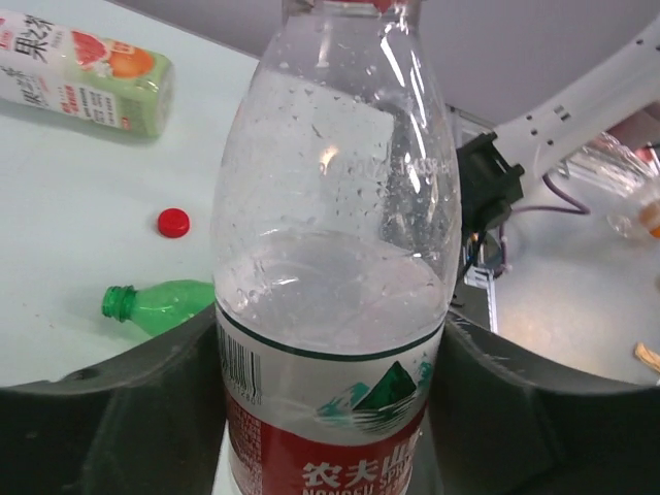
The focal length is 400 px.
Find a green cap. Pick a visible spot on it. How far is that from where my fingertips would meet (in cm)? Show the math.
Where the fingertips would meet: pixel (328, 298), depth ≈ 14.9 cm
Green cap: pixel (120, 298), depth ≈ 33.4 cm
Forward = object depth - fingertip depth = 33.4 - 14.9 = 18.5 cm
Right of the fingertips ≈ -17.6 cm
Down from the fingertips ≈ 2.2 cm
Distance = √(forward² + right² + down²) = √(18.5² + (-17.6)² + 2.2²) = 25.6 cm
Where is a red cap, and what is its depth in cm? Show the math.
Pixel: (172, 221)
Opposite edges: (157, 223), (189, 223)
Size in pixels = 189 - 157 = 32 px
Physical size ≈ 3.1 cm
Depth = focal length · physical size / size in pixels = 400 · 3.1 / 32 = 38.8 cm
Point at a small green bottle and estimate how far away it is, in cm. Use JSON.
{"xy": [159, 308], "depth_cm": 33.5}
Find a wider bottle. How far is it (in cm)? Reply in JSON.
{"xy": [337, 219], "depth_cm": 8.4}
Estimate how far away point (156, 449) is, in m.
0.08
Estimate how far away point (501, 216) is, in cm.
42.8
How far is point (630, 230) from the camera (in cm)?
67.0
